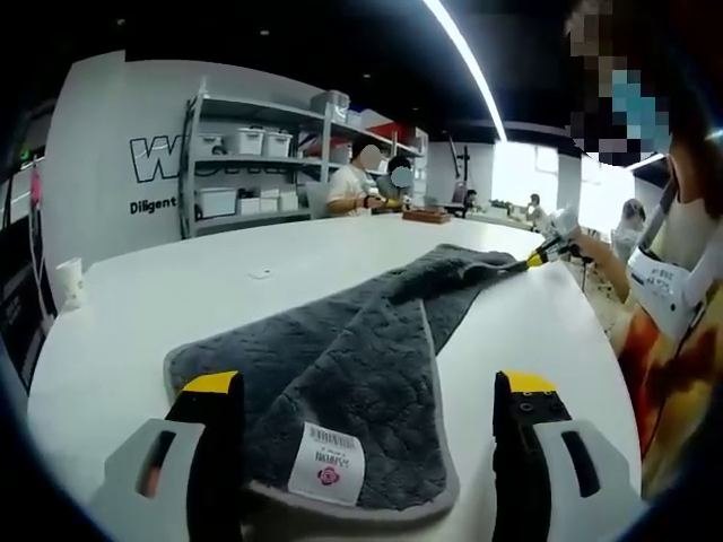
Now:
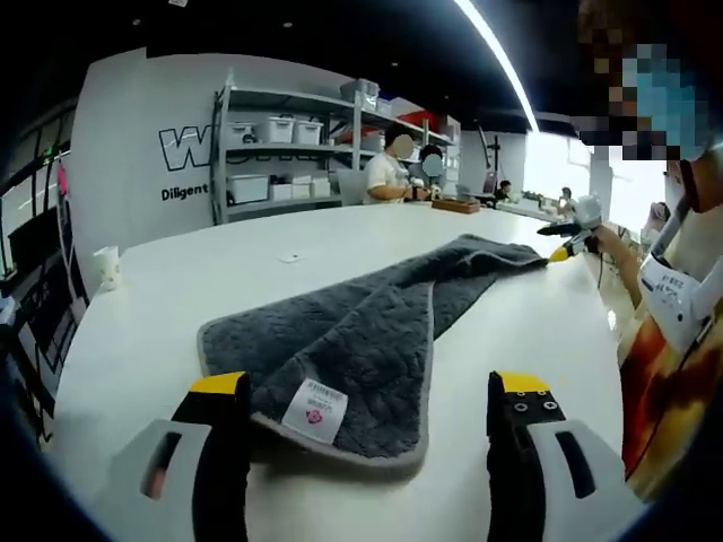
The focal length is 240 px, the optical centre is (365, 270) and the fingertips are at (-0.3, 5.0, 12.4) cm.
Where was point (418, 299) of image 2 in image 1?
[412, 314]
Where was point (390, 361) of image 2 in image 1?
[395, 388]
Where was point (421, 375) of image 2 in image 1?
[432, 400]
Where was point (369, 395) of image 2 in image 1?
[378, 431]
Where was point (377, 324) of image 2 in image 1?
[373, 345]
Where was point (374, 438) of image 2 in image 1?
[398, 484]
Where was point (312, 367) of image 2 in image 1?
[307, 405]
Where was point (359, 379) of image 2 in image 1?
[365, 415]
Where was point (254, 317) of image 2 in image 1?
[227, 342]
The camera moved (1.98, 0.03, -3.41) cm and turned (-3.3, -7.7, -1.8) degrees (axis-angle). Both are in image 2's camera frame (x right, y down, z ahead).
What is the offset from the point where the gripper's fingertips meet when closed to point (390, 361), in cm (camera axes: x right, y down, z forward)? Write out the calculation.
In image 1: (395, 388)
Lens distortion: small
Corrected for the turn = (395, 388) rotated by (3.3, 7.7, 1.8) degrees = (424, 375)
Parallax in x = 424 - 390 = 34 px
Pixels from centre = 424 - 365 = 59 px
Depth = (focal length × move right - pixels from centre × move ahead) / parallax = (240 × 1.98 - 59 × (-3.41)) / 34 = (475.2 - (-201.19)) / 34 = 676.39 / 34 = 19.9 cm
Right of the camera ≈ 2.1 cm
Down from the camera ≈ 8.0 cm
From the fingertips = (right, down, depth) - fingertips = (2.1, 8.0, 19.9) - (-0.3, 5.0, 12.4) = (2.4, 3.0, 7.5) cm
Between the fingers? no
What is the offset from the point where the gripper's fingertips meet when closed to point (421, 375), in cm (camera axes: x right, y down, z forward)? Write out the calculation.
In image 1: (432, 400)
Lens distortion: noticeable, but triangulation still works here
Corrected for the turn = (432, 400) rotated by (3.3, 7.7, 1.8) degrees = (462, 391)
Parallax in x = 462 - 421 = 41 px
Pixels from centre = 462 - 365 = 97 px
Depth = (focal length × move right - pixels from centre × move ahead) / parallax = (240 × 1.98 - 97 × (-3.41)) / 41 = (475.2 - (-330.77)) / 41 = 805.97 / 41 = 19.7 cm
Right of the camera ≈ 5.0 cm
Down from the camera ≈ 9.4 cm
From the fingertips = (right, down, depth) - fingertips = (5.0, 9.4, 19.7) - (-0.3, 5.0, 12.4) = (5.3, 4.4, 7.3) cm
Between the fingers? no
